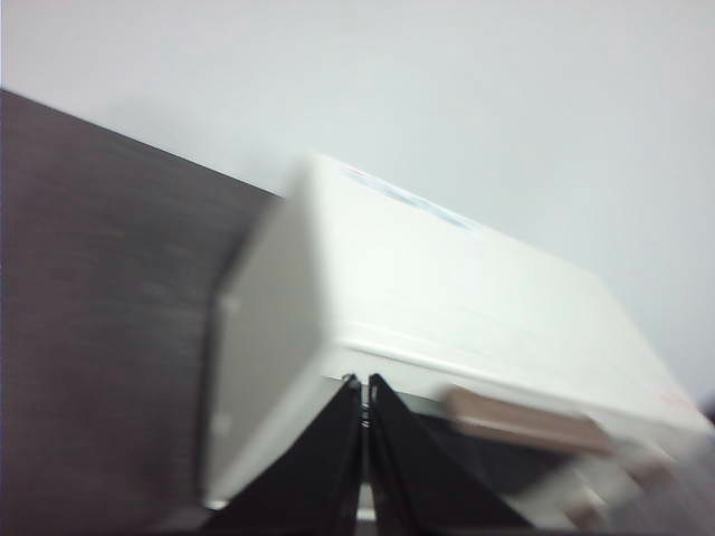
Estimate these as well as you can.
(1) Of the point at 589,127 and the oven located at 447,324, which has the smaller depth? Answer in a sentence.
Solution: Depth-wise, of the point at 589,127 and the oven located at 447,324, the nearer is the oven located at 447,324.
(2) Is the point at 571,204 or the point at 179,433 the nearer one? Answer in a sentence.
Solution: Out of the point at 571,204 and the point at 179,433, closest to the camera is the point at 179,433.
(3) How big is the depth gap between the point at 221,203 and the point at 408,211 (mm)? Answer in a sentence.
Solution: Depth-wise, the point at 221,203 exceeds the point at 408,211 by 248 millimetres.
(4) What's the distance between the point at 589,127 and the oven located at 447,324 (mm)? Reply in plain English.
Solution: Straight-line distance, the point at 589,127 to the oven located at 447,324: 540 millimetres.
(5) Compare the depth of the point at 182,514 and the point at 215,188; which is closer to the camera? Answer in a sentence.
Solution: Between the point at 182,514 and the point at 215,188, the lens is nearest to the point at 182,514.
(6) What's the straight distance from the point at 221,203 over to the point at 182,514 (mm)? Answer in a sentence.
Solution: The distance from the point at 221,203 to the point at 182,514 is 403 millimetres.
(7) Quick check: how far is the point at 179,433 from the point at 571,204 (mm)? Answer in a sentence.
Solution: The estimated distance from the point at 571,204 to the point at 179,433 is 664 millimetres.
